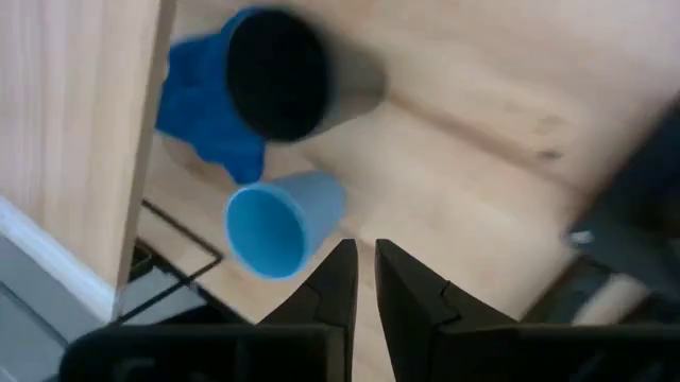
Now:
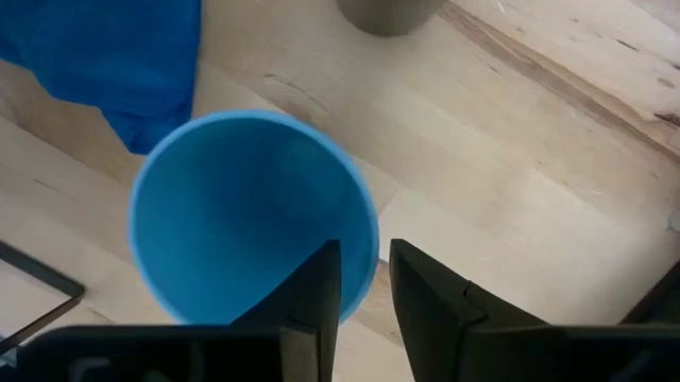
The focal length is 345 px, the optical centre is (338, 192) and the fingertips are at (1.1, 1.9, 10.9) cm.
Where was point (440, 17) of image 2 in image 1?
[388, 101]
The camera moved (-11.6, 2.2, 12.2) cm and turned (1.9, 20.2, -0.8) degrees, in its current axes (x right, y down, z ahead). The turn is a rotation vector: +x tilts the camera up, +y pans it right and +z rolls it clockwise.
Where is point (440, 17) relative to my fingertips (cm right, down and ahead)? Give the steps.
Same point in image 1: (388, 101)
Lens distortion: small
Without the rotation = (388, 101) rotated by (-1.9, -20.2, 0.8) degrees = (266, 112)
Disparity in x = 266 − 440 = -174 px
Pixels from centre = 266 − 338 = -72 px
Depth = (focal length × move right − pixels from centre × move ahead) / disparity = (345 × (-11.6) − (-72) × 12.2) / (-174) = (-4002 − (-878.4)) / (-174) = -3123.6 / (-174) = 18.0 cm
Right of the camera ≈ 5.4 cm
Down from the camera ≈ -9.3 cm
From the fingertips = (right, down, depth) − fingertips = (5.4, -9.3, 18.0) − (1.1, 1.9, 10.9) = (4.3, -11.2, 7.1) cm
If I closed now, would that point be between the fingertips? no
